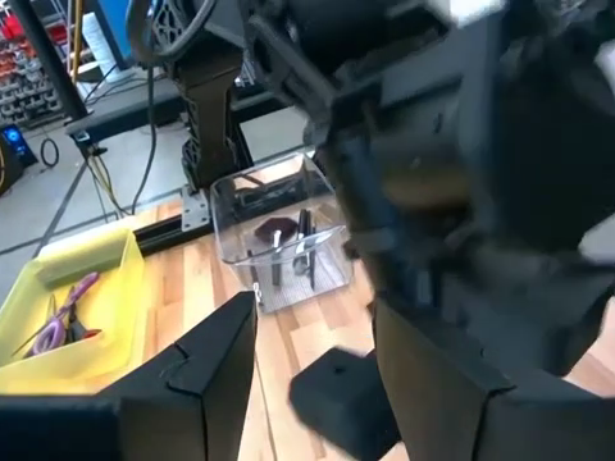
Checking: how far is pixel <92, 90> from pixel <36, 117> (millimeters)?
4724 millimeters

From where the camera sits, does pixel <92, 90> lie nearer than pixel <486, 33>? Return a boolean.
false

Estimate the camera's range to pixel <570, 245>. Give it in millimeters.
144 millimeters

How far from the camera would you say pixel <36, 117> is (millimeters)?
5005 millimeters

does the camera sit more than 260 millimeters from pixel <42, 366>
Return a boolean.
true

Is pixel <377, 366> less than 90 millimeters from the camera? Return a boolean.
false

